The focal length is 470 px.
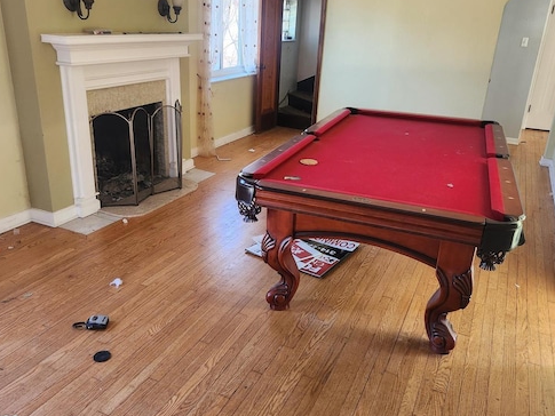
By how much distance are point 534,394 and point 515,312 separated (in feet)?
2.26

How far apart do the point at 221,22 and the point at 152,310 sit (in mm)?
3815

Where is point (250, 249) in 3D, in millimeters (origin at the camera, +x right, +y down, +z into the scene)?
(-191, 288, 3241)

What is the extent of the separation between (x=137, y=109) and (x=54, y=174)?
982 mm

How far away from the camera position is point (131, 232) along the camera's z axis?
11.3 ft

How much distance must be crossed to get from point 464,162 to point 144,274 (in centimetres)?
200

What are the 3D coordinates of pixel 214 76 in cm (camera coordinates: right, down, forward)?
(-75, -157, 545)

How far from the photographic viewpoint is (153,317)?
251 centimetres

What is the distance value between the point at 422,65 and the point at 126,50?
3700 mm

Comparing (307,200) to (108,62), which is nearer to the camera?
(307,200)

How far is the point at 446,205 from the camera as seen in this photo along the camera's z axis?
2021 millimetres

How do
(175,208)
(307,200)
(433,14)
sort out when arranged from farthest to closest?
1. (433,14)
2. (175,208)
3. (307,200)

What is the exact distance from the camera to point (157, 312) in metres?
2.55

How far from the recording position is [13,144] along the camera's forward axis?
3.27m

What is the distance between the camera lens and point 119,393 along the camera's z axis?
2.01 m

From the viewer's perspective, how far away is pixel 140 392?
2015 mm

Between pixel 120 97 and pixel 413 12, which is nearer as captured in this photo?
pixel 120 97

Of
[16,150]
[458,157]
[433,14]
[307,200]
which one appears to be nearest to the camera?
[307,200]

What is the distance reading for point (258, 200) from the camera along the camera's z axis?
2165 millimetres

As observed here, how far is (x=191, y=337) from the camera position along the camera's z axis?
236cm

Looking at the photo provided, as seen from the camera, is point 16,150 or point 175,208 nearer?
point 16,150

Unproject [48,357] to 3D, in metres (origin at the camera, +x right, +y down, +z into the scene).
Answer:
(-1.07, 0.70, 2.19)

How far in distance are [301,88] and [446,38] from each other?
273 centimetres
